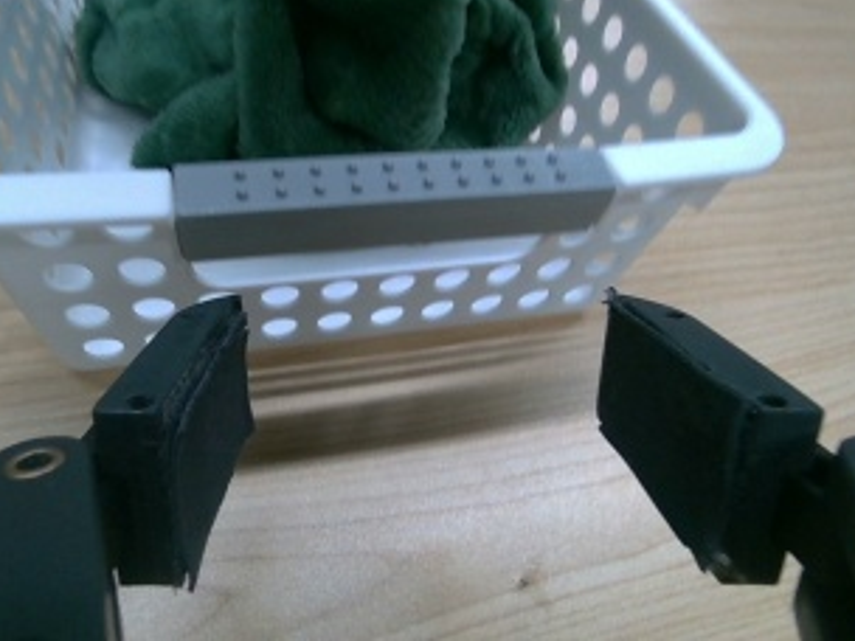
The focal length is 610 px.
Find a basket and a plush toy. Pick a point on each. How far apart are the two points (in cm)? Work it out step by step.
Basket: pixel (381, 243), depth ≈ 11.3 cm
Plush toy: pixel (282, 60), depth ≈ 15.0 cm
Offset across the image ≈ 5.4 cm
Depth offset = 15.0 − 11.3 = 3.7 cm
Total distance = √(offset across the image² + depth offset²) = √(5.4² + 3.7²) = 6.5 cm
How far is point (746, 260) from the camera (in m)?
0.212
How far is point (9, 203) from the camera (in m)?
0.097
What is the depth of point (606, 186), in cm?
11.3
